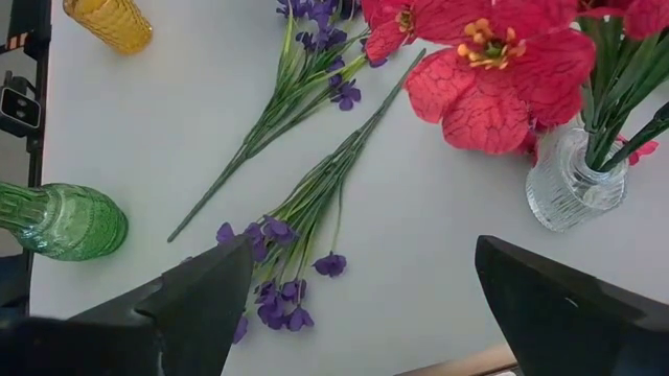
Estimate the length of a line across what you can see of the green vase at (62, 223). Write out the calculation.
Physical span ≈ 7.0 cm
Edges: (62, 259), (64, 184)
Span in pixels = √((64 - 62)² + (259 - 184)²) = 75 px
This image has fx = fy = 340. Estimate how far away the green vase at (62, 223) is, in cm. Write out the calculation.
Distance = focal length · physical span / span in pixels = 340 · 7.0 / 75 = 31.7 cm
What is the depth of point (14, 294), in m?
0.360
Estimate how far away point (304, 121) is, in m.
0.372
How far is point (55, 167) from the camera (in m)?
0.415
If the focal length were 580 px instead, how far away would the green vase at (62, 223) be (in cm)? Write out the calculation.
Distance = focal length · physical span / span in pixels = 580 · 7.0 / 75 = 54.1 cm
